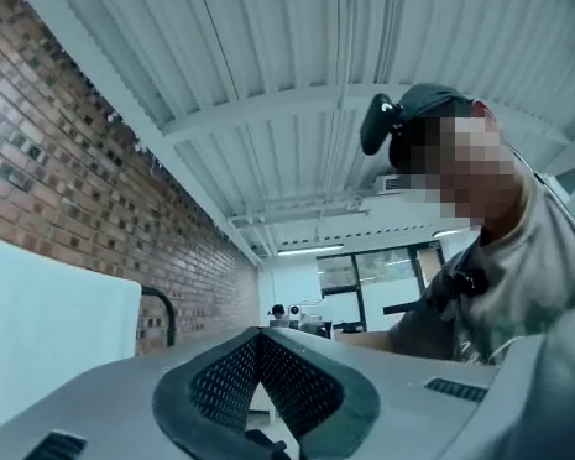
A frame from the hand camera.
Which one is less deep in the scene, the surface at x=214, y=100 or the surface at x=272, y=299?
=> the surface at x=214, y=100
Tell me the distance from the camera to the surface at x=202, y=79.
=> around 1.04 m
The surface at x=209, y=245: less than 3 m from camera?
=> yes
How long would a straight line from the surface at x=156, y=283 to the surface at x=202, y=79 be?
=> around 1.44 m
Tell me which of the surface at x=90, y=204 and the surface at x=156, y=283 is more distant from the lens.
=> the surface at x=156, y=283
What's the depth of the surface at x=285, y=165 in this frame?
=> around 2.04 m
